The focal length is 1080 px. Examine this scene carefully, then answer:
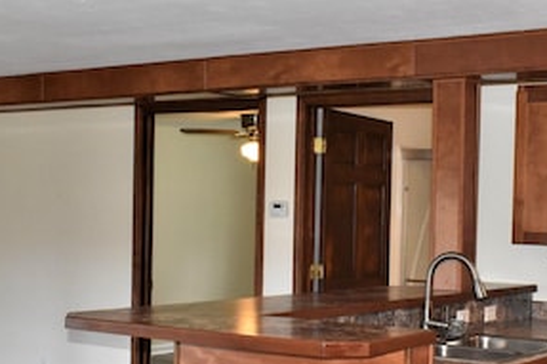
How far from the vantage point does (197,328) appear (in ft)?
10.2

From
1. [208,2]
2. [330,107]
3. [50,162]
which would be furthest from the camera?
[50,162]

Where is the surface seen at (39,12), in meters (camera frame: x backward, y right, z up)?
(-4.35, -0.92, 0.66)

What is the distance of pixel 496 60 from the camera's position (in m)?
4.52

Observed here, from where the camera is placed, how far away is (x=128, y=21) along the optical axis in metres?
4.51

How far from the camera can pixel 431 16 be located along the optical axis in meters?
4.18

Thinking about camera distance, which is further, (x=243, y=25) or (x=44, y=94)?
(x=44, y=94)

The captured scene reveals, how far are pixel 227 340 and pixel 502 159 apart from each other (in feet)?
9.48

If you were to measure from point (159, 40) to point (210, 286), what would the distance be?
211 inches

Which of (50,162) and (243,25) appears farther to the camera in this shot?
(50,162)

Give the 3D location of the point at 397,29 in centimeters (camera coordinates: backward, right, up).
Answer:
(-450, 51, 63)

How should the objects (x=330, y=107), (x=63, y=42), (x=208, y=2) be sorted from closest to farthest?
(x=208, y=2), (x=63, y=42), (x=330, y=107)

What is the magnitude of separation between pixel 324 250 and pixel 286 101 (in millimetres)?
894

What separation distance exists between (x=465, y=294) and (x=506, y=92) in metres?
1.32

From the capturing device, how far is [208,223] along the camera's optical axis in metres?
10.1

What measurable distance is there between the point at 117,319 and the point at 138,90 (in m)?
2.73

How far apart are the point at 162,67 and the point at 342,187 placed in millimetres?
1359

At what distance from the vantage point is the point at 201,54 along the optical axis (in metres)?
5.37

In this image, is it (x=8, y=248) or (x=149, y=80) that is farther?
(x=8, y=248)

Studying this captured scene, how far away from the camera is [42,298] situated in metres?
7.42

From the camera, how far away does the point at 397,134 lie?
7.34 m

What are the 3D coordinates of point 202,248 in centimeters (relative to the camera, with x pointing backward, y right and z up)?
(-1003, -65, -62)

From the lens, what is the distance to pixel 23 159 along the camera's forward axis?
7565mm
